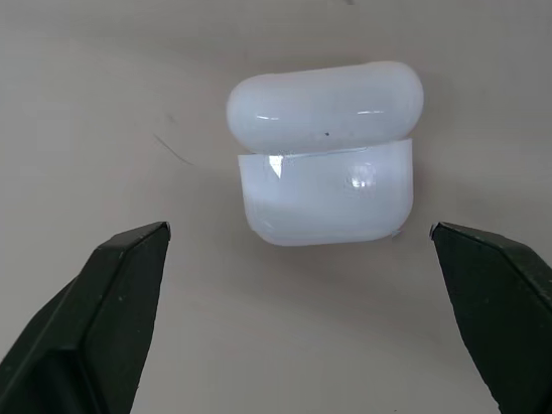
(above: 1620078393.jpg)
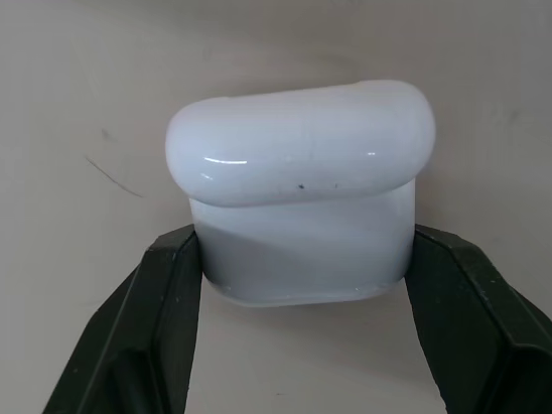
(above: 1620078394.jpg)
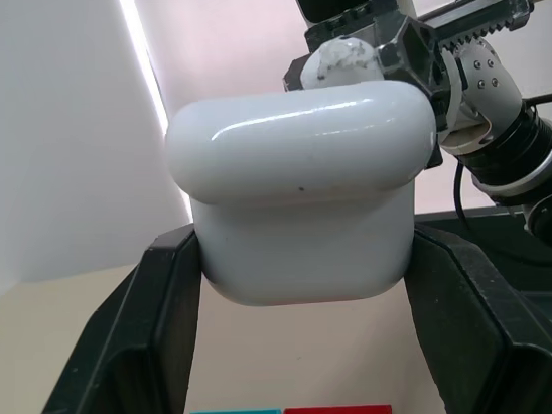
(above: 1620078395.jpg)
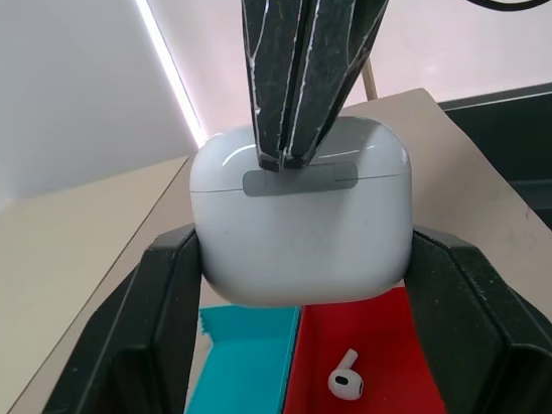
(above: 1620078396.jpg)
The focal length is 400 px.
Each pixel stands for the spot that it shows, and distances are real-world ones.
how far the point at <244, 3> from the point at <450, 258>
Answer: approx. 63 mm
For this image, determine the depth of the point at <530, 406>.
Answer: approx. 62 mm
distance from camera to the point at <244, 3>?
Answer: approx. 76 mm
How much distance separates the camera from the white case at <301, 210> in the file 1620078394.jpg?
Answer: approx. 83 mm
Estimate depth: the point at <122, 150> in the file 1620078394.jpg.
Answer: approx. 94 mm
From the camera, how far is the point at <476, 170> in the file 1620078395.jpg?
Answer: approx. 294 mm
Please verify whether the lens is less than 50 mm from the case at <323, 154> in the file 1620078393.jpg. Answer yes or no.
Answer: no
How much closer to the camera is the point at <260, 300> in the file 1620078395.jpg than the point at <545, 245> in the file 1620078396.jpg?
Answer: 169 mm
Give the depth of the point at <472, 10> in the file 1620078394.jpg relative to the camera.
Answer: approx. 82 mm
